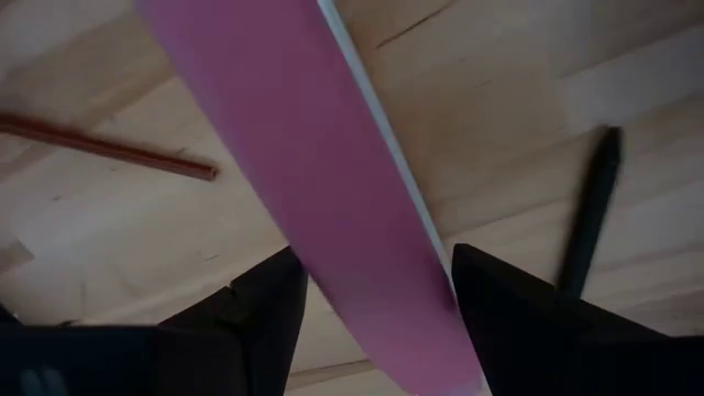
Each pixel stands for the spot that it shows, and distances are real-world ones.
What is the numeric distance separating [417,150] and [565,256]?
0.083m

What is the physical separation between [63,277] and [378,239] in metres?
0.210

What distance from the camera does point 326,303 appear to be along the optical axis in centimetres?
18.6

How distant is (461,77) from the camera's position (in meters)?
0.129

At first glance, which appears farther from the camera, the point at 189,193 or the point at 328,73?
the point at 189,193

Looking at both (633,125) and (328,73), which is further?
(633,125)

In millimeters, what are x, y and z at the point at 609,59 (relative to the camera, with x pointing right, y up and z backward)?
(87, 48, -120)

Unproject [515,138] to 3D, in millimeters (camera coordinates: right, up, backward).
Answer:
(62, 24, -136)

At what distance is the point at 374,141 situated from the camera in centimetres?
7.8

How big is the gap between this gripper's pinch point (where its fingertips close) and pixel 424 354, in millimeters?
34

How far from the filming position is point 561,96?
5.02 inches

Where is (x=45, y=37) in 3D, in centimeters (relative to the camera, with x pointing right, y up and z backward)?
(-12.3, 6.5, -14.1)

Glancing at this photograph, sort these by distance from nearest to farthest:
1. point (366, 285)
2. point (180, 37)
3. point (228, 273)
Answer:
point (180, 37), point (366, 285), point (228, 273)

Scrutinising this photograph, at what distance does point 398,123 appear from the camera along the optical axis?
5.48 inches

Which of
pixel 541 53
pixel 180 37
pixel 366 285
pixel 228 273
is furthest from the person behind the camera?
pixel 228 273

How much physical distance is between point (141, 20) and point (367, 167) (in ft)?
0.379

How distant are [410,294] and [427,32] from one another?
89 mm

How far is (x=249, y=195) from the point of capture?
16.2cm

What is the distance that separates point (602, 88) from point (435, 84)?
58mm

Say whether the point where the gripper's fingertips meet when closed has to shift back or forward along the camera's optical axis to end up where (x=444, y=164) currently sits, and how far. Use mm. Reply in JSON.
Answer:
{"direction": "forward", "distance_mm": 35}

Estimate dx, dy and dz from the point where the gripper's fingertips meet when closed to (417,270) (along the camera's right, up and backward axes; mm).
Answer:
(7, 0, 13)

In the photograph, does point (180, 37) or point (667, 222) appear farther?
point (667, 222)

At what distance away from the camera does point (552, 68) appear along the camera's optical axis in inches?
4.87

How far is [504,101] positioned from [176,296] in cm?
19.1

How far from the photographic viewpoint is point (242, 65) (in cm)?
6.8

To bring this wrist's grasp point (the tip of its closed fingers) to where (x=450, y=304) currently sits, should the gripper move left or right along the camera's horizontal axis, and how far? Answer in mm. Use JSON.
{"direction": "right", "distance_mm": 18}

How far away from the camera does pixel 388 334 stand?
0.109 metres
